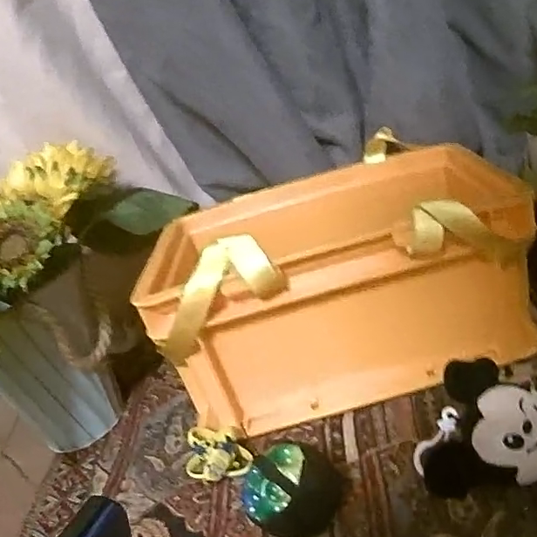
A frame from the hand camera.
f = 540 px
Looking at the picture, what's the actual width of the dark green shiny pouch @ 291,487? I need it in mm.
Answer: 60 millimeters.
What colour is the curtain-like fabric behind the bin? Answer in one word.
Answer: Gray
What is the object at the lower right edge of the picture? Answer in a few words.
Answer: A Mickey Mouse plush toy
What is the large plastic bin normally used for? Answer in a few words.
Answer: Storing or carrying things
